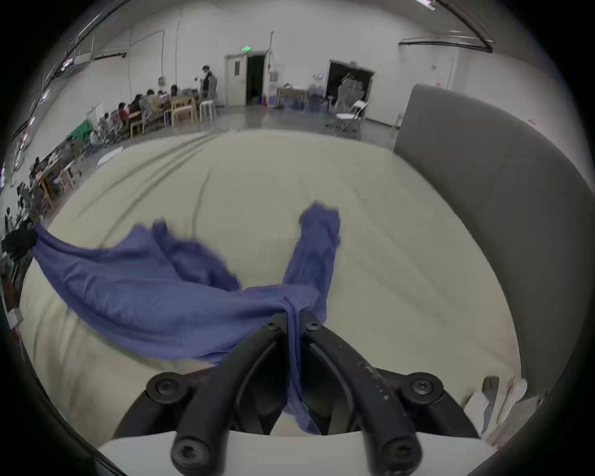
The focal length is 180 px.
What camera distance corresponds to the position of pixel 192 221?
0.348 meters

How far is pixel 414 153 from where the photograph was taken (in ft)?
2.632

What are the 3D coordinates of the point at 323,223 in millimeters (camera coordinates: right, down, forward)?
(54, -31, 368)

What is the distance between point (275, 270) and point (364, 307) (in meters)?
0.162

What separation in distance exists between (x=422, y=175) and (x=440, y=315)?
779 mm

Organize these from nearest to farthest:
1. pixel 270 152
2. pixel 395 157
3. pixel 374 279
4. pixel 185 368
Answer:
pixel 185 368 → pixel 374 279 → pixel 270 152 → pixel 395 157

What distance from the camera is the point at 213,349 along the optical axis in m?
0.188

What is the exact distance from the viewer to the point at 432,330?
231 millimetres

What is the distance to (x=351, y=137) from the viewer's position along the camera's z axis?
293.6 centimetres

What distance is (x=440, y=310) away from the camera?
0.258m

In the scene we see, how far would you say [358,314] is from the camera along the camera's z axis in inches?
9.96

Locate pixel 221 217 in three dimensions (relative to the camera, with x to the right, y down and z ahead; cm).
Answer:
(-16.9, -4.7, 36.6)

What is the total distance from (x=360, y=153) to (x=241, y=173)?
57.7 centimetres

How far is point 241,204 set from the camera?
0.401 meters

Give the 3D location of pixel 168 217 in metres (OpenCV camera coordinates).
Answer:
(-0.312, -0.051, 0.349)

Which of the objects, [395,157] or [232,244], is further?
[395,157]

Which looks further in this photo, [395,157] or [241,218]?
[395,157]

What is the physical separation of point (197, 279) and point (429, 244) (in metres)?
0.531

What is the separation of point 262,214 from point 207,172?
290 millimetres

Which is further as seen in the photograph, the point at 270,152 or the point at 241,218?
the point at 270,152

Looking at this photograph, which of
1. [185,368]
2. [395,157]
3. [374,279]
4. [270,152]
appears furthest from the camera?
[395,157]

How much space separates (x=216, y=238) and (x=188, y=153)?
544 mm

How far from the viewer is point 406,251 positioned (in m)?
0.353
